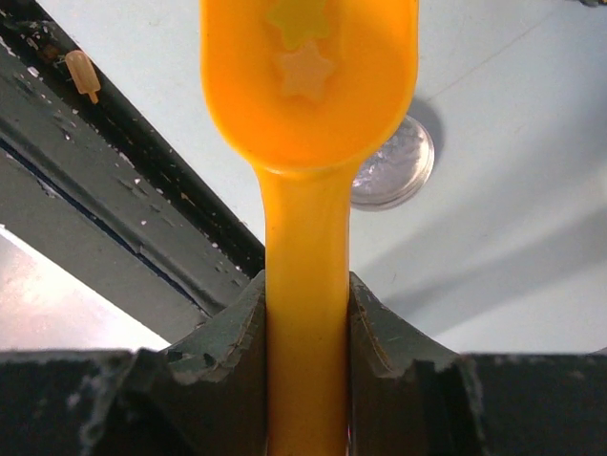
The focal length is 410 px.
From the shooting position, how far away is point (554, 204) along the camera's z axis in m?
0.373

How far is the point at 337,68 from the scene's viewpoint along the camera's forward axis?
0.337 feet

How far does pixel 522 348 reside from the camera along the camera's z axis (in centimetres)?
49.4

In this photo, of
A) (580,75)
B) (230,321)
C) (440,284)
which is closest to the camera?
(230,321)

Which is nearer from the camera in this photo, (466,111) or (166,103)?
(166,103)

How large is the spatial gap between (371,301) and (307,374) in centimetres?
2.6

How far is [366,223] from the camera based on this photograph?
365 millimetres

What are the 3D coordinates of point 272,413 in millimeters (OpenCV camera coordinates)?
(-8, 50, 111)

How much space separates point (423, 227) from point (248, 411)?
31.6 cm

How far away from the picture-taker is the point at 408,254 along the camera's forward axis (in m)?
0.391

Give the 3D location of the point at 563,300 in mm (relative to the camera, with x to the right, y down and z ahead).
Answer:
(291, 81, 451)

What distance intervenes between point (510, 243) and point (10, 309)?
0.473m

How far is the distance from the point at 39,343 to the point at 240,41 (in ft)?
1.362

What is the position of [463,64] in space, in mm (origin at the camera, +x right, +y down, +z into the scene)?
(115, -118, 293)

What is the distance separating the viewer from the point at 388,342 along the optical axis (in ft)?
0.267

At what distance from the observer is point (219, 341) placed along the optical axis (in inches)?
3.30

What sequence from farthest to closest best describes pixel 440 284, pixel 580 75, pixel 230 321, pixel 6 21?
pixel 440 284
pixel 580 75
pixel 6 21
pixel 230 321

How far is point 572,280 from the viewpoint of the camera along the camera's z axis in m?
0.433

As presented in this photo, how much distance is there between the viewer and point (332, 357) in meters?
0.109

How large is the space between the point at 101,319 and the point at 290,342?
34.7 cm

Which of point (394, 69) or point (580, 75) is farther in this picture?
point (580, 75)

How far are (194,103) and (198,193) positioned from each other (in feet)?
0.265

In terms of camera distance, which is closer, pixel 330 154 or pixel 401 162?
pixel 330 154
